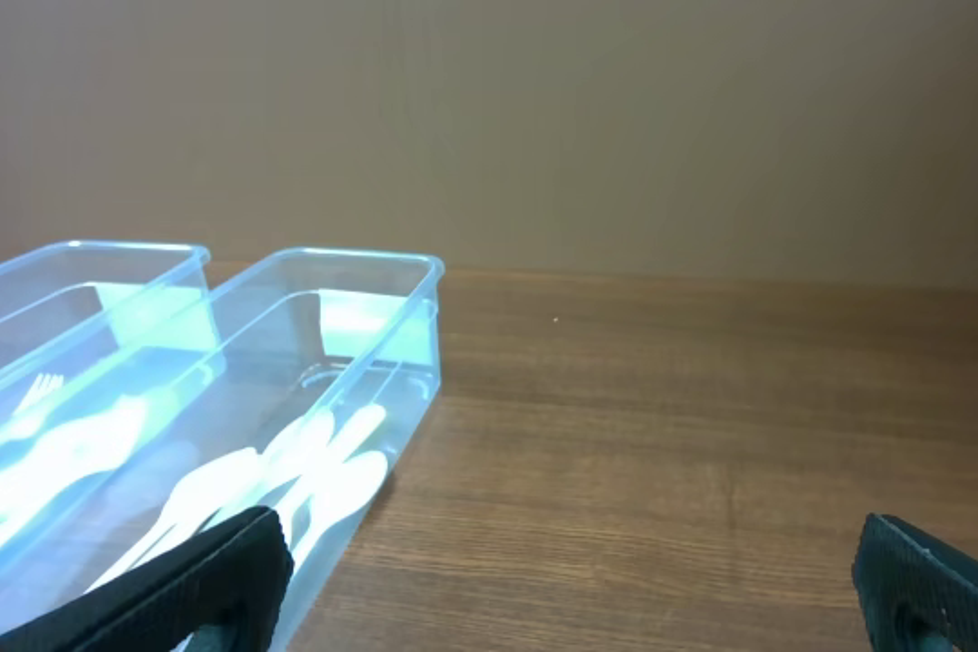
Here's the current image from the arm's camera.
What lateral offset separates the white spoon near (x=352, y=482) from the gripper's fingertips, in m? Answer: 0.134 left
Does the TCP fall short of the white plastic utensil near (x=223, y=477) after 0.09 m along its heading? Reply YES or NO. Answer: YES
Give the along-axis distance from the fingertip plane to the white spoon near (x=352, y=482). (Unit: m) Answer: 0.211
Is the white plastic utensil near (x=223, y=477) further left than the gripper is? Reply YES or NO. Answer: YES
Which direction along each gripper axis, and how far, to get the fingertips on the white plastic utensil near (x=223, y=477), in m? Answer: 0.210 left, 0.159 down, 0.208 forward
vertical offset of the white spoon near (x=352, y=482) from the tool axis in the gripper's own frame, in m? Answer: 0.164 down
